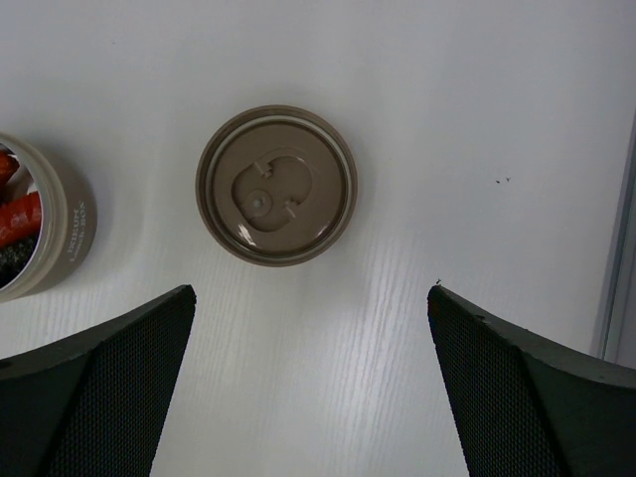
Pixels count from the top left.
Q: How far off is the brown lid at (276, 185) from pixel (398, 45)?
A: about 5.6 inches
Q: Pixel (398, 45) — depth?
A: about 11.7 inches
Q: Compute the depth of the brown lid at (276, 185) in camera coordinates.
A: about 11.5 inches
Q: How far away does pixel (263, 67) sit from the point where this was shot?
A: about 11.7 inches
